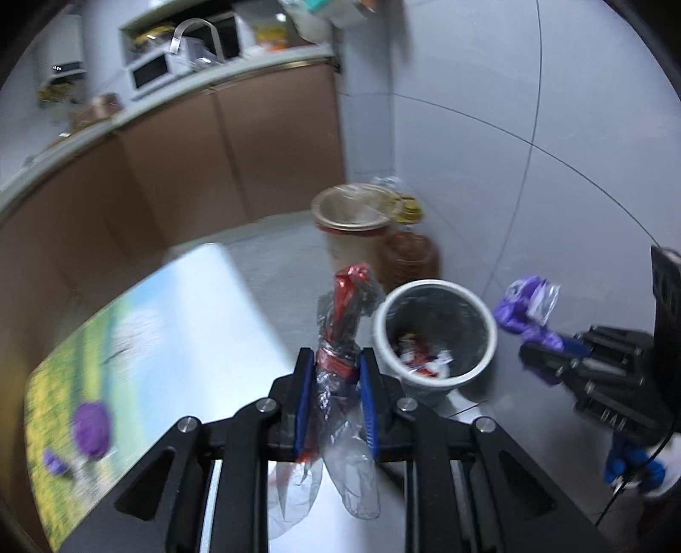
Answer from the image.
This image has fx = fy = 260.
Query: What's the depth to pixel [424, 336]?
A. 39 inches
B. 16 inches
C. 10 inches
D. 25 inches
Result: D
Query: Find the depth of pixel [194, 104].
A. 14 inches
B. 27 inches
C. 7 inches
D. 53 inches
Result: B
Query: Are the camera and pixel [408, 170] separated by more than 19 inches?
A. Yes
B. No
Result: A
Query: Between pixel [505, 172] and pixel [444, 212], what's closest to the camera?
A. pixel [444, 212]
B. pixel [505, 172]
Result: B
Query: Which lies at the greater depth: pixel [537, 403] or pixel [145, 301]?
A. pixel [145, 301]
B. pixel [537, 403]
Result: B
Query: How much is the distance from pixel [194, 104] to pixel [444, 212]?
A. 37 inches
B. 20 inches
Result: A
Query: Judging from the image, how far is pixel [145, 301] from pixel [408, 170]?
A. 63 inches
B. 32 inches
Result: B
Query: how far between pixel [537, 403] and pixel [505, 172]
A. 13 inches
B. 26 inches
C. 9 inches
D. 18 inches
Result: D
